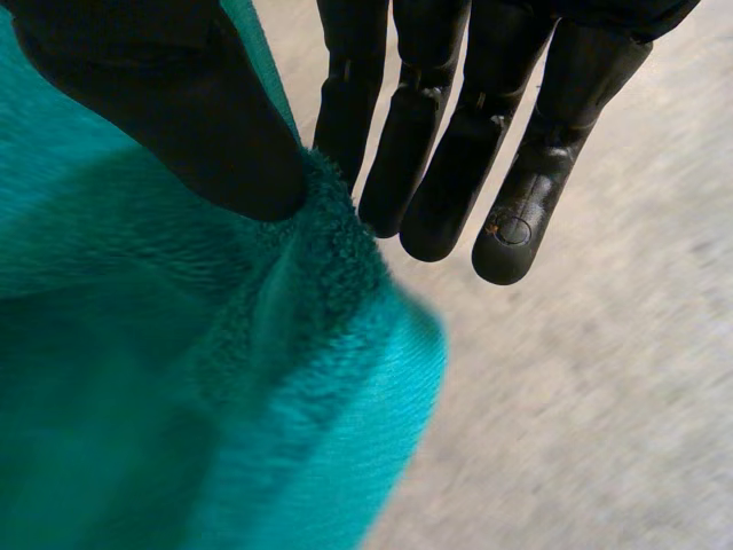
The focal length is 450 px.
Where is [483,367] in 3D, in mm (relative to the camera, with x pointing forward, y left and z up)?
(504, -136, -107)

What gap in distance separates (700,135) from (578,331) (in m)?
0.31

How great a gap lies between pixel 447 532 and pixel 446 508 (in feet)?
0.08

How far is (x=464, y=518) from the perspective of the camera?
1.559ft

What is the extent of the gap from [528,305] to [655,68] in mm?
363

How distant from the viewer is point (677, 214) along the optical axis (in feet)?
1.79

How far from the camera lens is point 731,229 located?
546 millimetres

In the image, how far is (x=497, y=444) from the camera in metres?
0.49

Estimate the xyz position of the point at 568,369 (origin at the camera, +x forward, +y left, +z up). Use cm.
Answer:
(50.6, -23.3, -11.1)

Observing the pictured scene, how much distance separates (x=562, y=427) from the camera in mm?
495

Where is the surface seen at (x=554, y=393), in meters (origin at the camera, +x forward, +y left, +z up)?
(0.501, -0.215, -0.136)

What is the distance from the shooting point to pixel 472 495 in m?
0.48

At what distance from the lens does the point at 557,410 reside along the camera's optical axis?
1.634ft

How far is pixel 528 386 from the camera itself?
502 mm

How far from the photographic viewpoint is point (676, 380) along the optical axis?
1.662 ft
